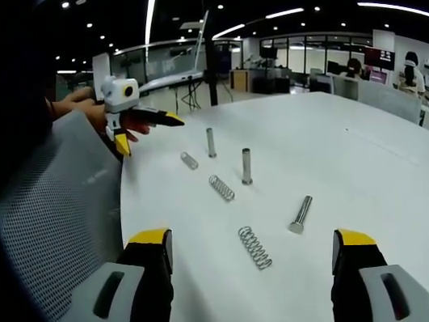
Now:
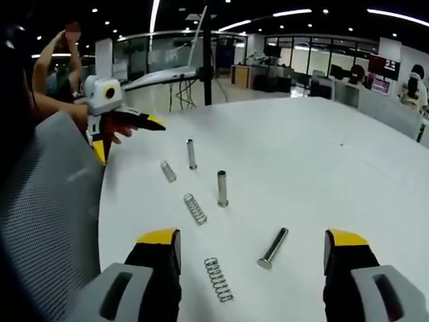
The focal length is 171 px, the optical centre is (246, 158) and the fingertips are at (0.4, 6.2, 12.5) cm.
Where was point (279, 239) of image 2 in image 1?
[305, 205]
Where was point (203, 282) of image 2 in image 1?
[236, 254]
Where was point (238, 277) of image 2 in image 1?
[273, 243]
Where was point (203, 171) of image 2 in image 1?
[223, 159]
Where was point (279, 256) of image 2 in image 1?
[307, 220]
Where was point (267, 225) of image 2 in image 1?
[290, 197]
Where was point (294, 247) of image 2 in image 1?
[318, 215]
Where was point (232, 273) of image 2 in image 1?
[267, 239]
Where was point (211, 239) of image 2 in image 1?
[241, 212]
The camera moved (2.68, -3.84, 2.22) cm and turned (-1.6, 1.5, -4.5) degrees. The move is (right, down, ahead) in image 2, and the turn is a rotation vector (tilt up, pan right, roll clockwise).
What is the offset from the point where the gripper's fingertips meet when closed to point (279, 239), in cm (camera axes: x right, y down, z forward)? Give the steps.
In image 1: (305, 205)
Lens distortion: too large to triangulate
Estimated depth ≈ 19.5 cm
Right of the camera ≈ 4.2 cm
Down from the camera ≈ 10.2 cm
From the fingertips = (right, down, depth) - fingertips = (4.2, 10.2, 19.5) - (0.4, 6.2, 12.5) = (3.8, 4.0, 7.0) cm
Is that point where the fingertips would close? no
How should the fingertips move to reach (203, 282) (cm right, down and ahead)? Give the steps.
In image 1: (236, 254)
Lens distortion: too large to triangulate
Estimated depth ≈ 14.6 cm
Right of the camera ≈ -4.7 cm
Down from the camera ≈ 13.6 cm
From the fingertips = (right, down, depth) - fingertips = (-4.7, 13.6, 14.6) - (0.4, 6.2, 12.5) = (-5.1, 7.4, 2.1) cm
Is that point where the fingertips would close? no
